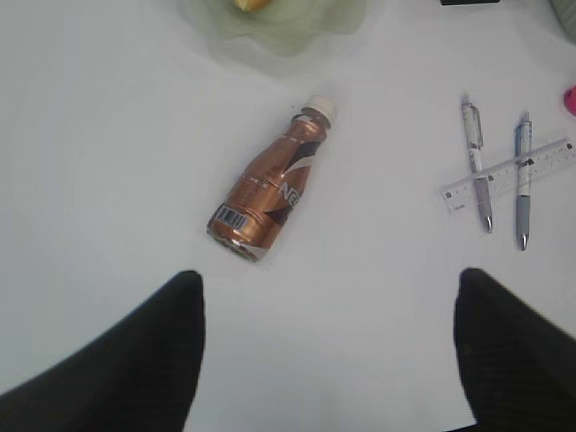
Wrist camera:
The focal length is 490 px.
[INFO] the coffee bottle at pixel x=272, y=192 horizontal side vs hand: Left
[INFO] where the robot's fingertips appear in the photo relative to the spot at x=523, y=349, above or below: Above
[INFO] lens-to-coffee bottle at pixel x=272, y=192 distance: 17 inches
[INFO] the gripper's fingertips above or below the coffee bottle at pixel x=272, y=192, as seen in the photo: Below
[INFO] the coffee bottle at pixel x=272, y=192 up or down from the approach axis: Down
